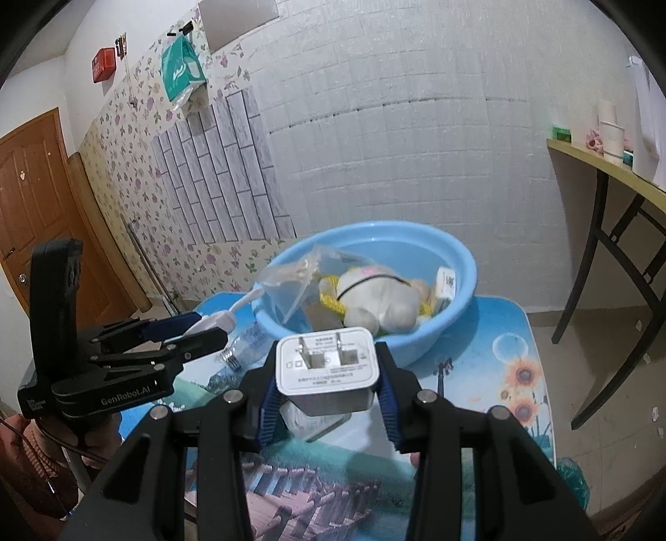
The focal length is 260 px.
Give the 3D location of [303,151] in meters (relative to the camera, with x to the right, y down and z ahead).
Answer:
(-0.084, -0.411, 0.737)

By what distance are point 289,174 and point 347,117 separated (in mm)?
279

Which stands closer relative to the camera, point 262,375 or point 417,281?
point 262,375

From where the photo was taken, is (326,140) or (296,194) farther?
(296,194)

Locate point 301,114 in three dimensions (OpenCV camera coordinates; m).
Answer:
(-0.085, -0.508, 0.659)

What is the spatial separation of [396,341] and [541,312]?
995 millimetres

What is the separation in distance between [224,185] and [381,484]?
1.028m

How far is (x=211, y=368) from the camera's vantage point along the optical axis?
32.5 centimetres

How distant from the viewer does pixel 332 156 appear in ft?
2.362

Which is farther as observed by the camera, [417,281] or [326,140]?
[326,140]

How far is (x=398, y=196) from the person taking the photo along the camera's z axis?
0.733 meters

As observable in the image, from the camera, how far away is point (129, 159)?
0.947m

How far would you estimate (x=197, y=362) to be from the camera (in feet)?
1.118

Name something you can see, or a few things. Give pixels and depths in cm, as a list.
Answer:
- white square wall charger (326,362): 10.0 cm

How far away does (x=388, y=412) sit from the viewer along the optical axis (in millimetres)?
81

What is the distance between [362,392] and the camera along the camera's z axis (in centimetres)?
9.4

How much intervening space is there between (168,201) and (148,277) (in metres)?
0.835

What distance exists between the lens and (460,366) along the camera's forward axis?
0.244 meters
